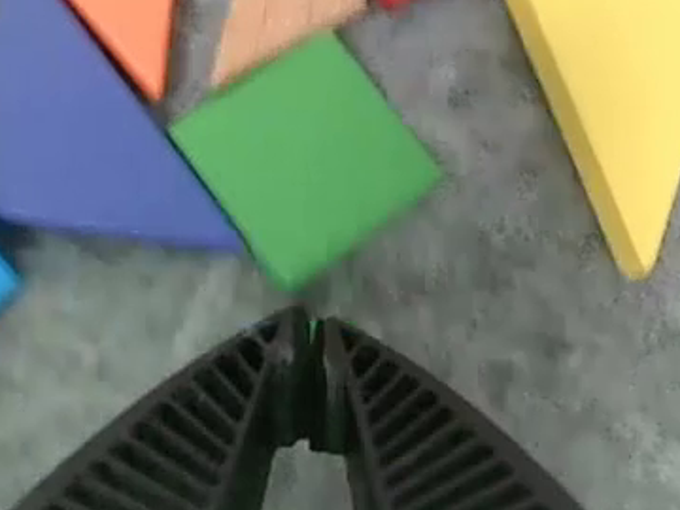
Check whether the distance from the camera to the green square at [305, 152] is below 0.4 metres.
Yes.
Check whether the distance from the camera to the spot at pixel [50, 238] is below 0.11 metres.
No.
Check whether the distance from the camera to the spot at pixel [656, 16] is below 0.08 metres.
No.
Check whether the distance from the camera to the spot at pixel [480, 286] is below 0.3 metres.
Yes.
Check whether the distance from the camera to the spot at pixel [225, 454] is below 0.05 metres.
No.
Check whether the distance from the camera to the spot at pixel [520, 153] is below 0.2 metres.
Yes.
